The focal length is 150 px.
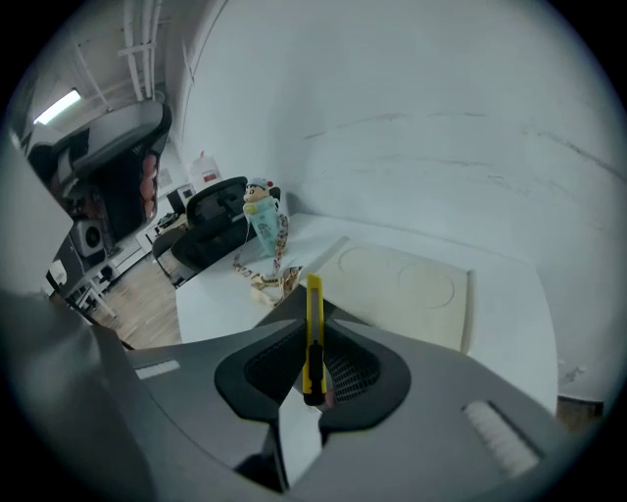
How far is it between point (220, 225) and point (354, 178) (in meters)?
0.445

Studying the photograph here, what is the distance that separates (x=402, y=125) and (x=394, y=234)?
27.5 centimetres

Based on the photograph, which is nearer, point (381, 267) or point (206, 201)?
point (381, 267)

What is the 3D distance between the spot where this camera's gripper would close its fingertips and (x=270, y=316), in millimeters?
114

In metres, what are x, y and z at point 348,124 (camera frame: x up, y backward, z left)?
(0.333, -0.321, -0.088)

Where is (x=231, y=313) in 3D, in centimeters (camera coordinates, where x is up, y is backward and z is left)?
(-14.2, -28.0, 18.2)

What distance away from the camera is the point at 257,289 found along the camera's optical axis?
11.70 inches

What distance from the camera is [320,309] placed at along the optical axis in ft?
0.363

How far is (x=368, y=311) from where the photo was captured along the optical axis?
165mm

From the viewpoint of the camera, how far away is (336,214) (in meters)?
0.524

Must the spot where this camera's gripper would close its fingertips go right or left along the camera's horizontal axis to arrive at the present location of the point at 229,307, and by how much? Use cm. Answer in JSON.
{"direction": "left", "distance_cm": 18.8}

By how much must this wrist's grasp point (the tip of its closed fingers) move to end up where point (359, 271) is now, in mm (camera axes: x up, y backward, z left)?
(18, -111, -74)

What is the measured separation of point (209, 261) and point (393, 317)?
1.851ft

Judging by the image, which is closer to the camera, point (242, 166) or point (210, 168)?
point (242, 166)

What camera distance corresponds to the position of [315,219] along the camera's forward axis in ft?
1.846

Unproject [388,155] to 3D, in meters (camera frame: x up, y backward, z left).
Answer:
(0.227, -0.304, -0.179)

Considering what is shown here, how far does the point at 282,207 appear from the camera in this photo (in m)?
0.740

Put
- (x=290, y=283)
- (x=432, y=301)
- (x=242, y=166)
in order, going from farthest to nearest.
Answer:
1. (x=242, y=166)
2. (x=290, y=283)
3. (x=432, y=301)

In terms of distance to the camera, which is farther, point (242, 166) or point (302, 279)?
point (242, 166)

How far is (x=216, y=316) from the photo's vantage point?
0.279 metres

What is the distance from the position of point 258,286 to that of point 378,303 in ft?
0.860

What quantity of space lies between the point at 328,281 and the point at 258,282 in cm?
19.7

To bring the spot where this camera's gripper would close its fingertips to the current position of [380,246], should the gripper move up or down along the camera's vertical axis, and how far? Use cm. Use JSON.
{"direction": "up", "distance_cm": 5.6}

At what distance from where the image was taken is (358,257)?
0.786 ft

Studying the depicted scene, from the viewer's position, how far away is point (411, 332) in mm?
131

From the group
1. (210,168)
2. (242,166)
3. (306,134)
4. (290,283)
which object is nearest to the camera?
(290,283)
